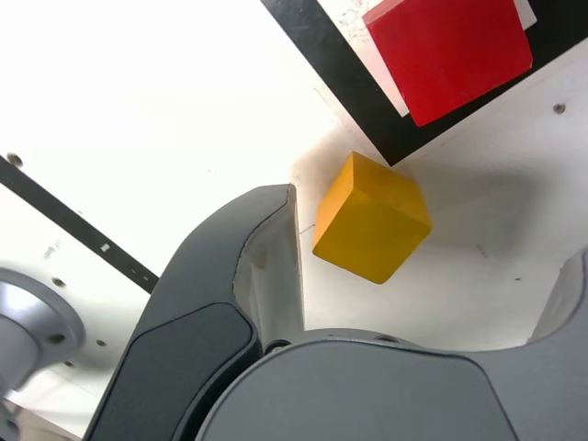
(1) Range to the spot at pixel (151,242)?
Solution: ~23.2 cm
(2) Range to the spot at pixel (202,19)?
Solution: ~15.6 cm
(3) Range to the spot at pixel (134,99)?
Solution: ~18.0 cm
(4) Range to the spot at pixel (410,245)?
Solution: ~15.9 cm
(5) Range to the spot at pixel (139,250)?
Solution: ~23.8 cm
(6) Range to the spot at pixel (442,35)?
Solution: ~11.4 cm
